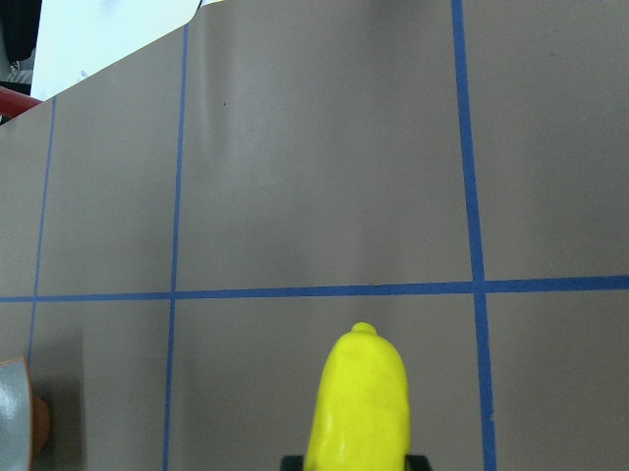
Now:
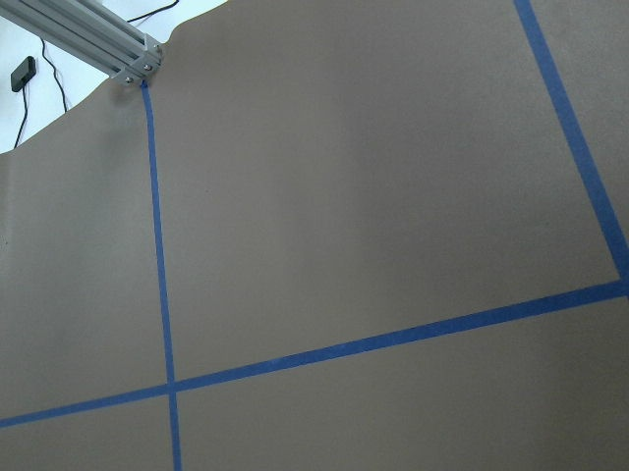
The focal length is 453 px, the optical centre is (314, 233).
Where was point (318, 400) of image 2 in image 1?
out of view
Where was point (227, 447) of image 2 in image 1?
[568, 366]
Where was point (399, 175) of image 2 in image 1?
out of view
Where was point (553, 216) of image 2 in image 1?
out of view
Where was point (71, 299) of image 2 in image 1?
[320, 173]
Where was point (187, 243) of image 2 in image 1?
[513, 119]
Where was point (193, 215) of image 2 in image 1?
[526, 84]
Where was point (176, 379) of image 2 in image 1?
[487, 278]
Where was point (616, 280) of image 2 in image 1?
out of view
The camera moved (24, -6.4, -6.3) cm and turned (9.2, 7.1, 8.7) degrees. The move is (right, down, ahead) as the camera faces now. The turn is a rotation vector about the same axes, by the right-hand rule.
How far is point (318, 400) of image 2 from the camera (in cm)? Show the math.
Same point in image 1: out of view, so can't triangulate
Depth ≈ 36.5 cm
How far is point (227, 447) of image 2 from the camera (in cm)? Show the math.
Same point in image 1: (568, 366)
Lens distortion: small
Without the rotation = (568, 366) rotated by (-9.2, -7.1, -8.7) degrees = (532, 401)
Parallax in x = 532 - 227 = 305 px
Pixels from centre = 532 - 314 = 218 px
Depth = (focal length * move right - pixels from centre * move ahead) / parallax = (453 * 24 - 218 * (-6.3)) / 305 = (10872 - (-1373.4)) / 305 = 12245.4 / 305 = 40.1 cm
